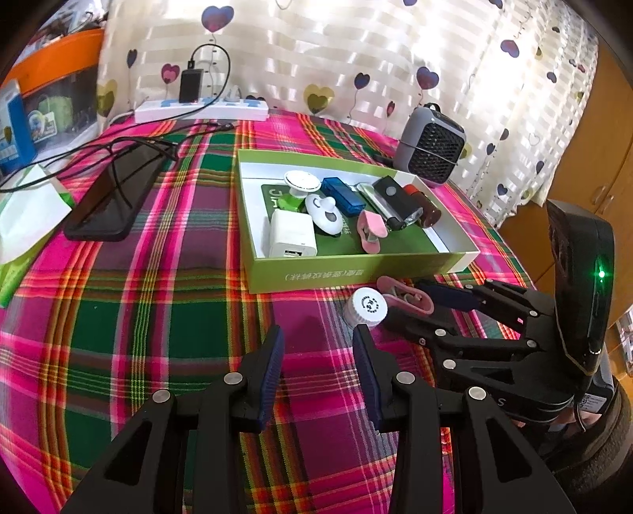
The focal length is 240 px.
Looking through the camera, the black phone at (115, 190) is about 16.6 cm away.
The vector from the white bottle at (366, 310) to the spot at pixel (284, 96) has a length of 50.4 cm.
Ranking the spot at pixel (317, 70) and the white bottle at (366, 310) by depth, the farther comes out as the spot at pixel (317, 70).
